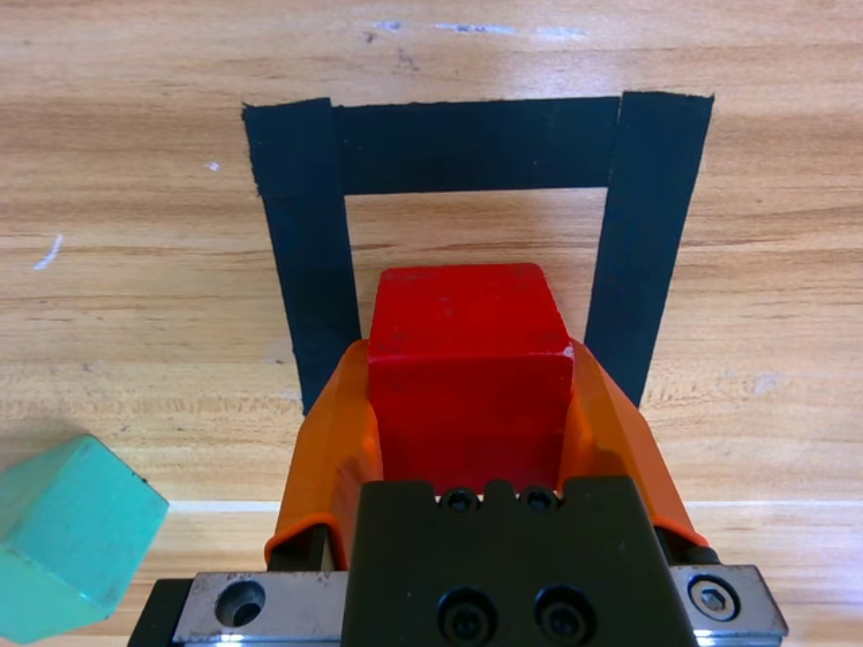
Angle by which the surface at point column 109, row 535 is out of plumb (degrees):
0
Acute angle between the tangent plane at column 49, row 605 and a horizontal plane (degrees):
1
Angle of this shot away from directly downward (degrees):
32
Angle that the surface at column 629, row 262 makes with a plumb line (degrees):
90
